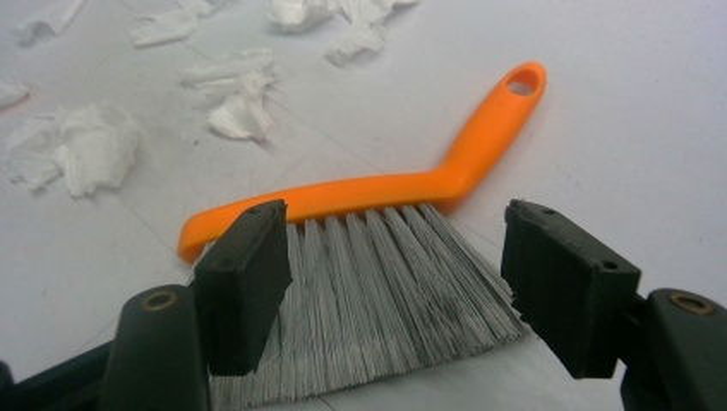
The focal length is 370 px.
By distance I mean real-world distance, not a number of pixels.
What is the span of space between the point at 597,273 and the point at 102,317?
0.17 m

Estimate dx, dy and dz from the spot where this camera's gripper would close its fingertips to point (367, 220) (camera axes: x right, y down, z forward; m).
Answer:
(-0.007, 0.000, 0.044)

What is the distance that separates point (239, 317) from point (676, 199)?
0.21m

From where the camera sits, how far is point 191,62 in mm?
226

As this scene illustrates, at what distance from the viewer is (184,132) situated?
195 mm

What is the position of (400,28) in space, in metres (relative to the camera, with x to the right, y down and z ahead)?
(0.025, -0.117, 0.245)

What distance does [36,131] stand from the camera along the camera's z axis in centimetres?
19.5

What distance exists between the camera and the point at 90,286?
151mm

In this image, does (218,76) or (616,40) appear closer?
(218,76)

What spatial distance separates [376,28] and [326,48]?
3.8cm

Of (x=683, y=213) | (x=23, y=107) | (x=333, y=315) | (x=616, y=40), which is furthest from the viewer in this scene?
(x=616, y=40)

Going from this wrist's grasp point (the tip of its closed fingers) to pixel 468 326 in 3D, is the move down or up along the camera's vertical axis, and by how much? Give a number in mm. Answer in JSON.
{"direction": "down", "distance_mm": 37}

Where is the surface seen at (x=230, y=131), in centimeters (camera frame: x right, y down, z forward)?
(-6.9, -3.9, 19.4)

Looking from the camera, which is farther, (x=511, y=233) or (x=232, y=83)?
(x=232, y=83)

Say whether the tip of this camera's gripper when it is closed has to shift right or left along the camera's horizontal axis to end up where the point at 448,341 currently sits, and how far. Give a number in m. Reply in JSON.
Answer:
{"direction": "right", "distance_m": 0.021}

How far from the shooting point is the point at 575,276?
7.2 centimetres

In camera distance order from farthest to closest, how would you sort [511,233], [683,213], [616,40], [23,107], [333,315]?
1. [616,40]
2. [23,107]
3. [683,213]
4. [333,315]
5. [511,233]

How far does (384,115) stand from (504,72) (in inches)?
3.23

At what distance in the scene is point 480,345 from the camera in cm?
13.0

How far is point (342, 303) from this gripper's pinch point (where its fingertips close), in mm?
34

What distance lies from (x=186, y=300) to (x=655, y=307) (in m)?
0.08

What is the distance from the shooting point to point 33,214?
0.17 m

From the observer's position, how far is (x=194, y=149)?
18.9 centimetres

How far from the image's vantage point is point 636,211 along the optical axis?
0.17 meters

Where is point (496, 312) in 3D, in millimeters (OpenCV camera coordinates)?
(46, 37, 129)

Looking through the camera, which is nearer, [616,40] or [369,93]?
[369,93]

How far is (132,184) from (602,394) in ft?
0.70
